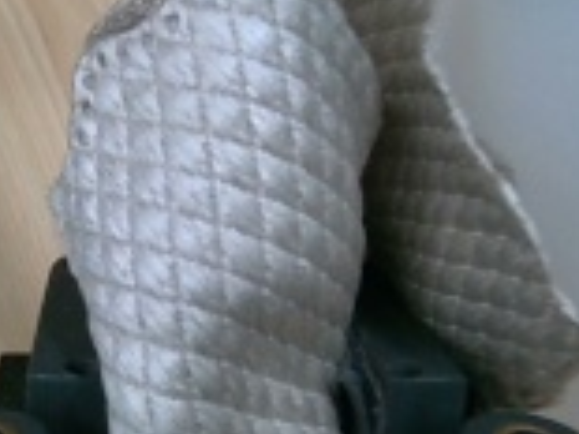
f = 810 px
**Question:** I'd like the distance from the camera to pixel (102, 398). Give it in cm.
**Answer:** 8 cm

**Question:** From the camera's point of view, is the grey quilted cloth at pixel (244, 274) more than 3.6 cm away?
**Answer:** Yes

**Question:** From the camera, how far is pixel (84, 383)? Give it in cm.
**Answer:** 8 cm

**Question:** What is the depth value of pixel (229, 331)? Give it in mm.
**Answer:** 73 mm

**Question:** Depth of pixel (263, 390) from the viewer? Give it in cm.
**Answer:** 8 cm

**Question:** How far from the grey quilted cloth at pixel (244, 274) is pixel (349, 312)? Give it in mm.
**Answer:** 16 mm

